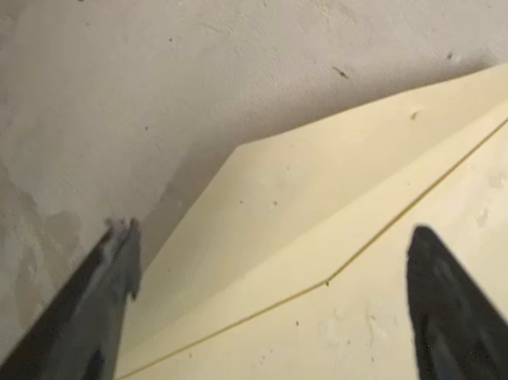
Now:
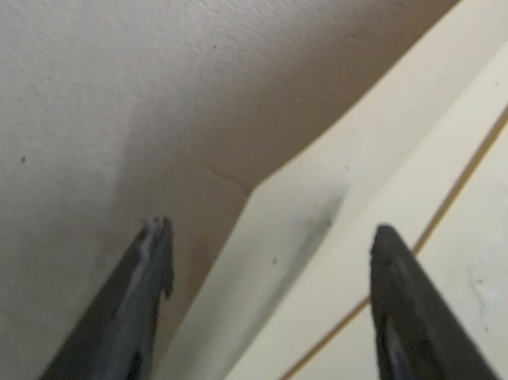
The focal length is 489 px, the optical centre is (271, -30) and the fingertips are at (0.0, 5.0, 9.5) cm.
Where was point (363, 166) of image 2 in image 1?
[298, 175]
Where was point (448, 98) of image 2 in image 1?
[370, 173]
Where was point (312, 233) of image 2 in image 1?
[268, 202]
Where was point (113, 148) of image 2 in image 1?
[188, 139]
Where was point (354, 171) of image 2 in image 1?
[292, 174]
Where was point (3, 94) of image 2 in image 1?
[149, 92]
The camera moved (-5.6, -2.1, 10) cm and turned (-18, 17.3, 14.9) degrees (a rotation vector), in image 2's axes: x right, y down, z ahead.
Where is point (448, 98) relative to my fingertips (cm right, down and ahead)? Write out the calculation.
In image 1: (370, 173)
Lens distortion: small
Without the rotation = (370, 173) rotated by (18, -17.3, -14.9) degrees = (245, -4)
Disparity in x = 245 - 448 = -203 px
Pixels from centre = 245 - 271 = -26 px
Depth = (focal length · move right - pixels from centre · move ahead) / disparity = (489 · (-5.6) - (-26) · 10) / (-203) = (-2738.4 - (-260)) / (-203) = -2478.4 / (-203) = 12.2 cm
Right of the camera ≈ 4.5 cm
Down from the camera ≈ 3.0 cm
Offset = (right, down, depth) - fingertips = (4.5, 3.0, 12.2) - (0.0, 5.0, 9.5) = (4.5, -2.0, 2.7) cm
Between the fingers? no
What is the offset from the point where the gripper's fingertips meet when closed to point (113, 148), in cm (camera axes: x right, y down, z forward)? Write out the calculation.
In image 1: (188, 139)
Lens distortion: small
Without the rotation = (188, 139) rotated by (18, -17.3, -14.9) degrees = (64, 22)
Disparity in y = 22 - 148 = -126 px
Pixels from centre = 22 - (-30) = 52 px
Depth = (focal length · move down - pixels from centre · move ahead) / disparity = (489 · (-2.1) - 52 · 10) / (-126) = (-1026.9 - 520) / (-126) = -1546.9 / (-126) = 12.3 cm
Right of the camera ≈ -4.0 cm
Down from the camera ≈ 4.2 cm
Offset = (right, down, depth) - fingertips = (-4.0, 4.2, 12.3) - (0.0, 5.0, 9.5) = (-4.0, -0.8, 2.8) cm
Between the fingers? no
